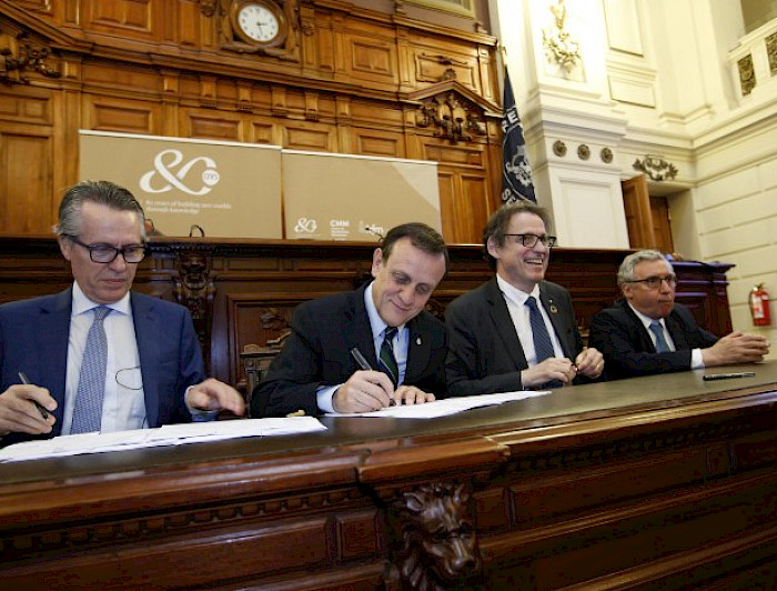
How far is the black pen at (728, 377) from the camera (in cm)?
147.9
